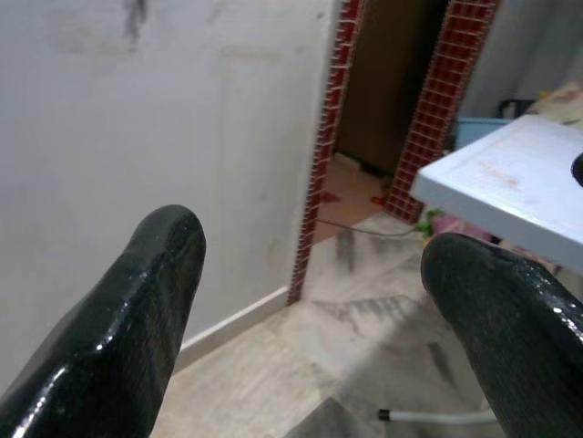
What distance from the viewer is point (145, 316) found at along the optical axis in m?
0.064

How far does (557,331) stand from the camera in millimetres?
61

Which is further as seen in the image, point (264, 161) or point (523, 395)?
point (264, 161)

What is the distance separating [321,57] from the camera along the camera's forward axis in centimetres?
87.7

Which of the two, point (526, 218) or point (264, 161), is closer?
point (526, 218)

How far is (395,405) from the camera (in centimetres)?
100.0

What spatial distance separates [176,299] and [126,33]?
0.597m

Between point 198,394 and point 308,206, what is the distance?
58.0 cm

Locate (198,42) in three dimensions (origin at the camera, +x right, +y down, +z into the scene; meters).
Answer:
(-0.164, -0.302, 0.639)

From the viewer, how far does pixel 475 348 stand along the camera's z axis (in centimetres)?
8.1

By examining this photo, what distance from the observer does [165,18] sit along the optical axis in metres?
0.580

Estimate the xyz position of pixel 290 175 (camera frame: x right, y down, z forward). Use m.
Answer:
(-0.007, -0.108, 0.973)

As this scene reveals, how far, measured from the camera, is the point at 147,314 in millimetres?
64

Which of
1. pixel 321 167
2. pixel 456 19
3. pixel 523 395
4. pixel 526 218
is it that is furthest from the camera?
pixel 456 19

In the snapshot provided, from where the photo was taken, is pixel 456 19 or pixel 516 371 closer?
pixel 516 371

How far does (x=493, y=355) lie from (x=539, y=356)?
0.012 m

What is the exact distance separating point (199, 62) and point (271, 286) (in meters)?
0.701

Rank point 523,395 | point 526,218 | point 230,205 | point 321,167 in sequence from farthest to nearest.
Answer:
point 321,167, point 230,205, point 526,218, point 523,395

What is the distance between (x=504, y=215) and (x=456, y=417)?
0.626m

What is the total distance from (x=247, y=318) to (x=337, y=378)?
12.29 inches

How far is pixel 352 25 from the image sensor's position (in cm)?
86.5

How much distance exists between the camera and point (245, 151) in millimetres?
836

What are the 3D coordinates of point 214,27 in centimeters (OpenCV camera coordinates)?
(-13.8, -33.4, 65.1)
